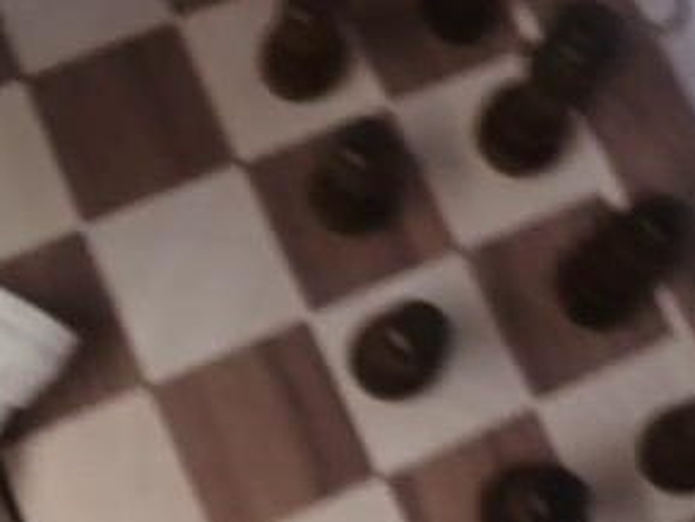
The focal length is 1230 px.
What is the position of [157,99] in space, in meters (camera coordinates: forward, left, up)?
(0.220, 0.034, 0.029)

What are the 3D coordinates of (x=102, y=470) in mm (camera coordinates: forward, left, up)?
(202, 41, -35)

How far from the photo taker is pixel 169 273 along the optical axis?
0.212 m

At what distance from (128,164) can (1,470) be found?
0.058 metres

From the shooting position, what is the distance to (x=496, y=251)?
0.717ft

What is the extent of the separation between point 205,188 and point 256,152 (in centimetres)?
1.1

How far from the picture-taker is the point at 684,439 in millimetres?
191

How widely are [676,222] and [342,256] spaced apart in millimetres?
62

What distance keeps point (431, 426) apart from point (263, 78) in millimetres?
70

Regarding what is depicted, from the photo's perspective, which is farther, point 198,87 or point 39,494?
point 198,87

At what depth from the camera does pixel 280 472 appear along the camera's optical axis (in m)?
0.204

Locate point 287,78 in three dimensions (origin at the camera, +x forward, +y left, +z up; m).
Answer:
(0.216, 0.011, 0.032)

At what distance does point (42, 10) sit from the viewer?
22.2 centimetres

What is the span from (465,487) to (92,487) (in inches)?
2.48

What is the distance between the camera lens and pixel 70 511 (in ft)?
0.655

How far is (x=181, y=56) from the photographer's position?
0.223 metres

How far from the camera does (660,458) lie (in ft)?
0.663

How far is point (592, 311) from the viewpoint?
0.209 meters

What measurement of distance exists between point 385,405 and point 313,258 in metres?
0.029

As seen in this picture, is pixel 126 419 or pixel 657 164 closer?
pixel 126 419
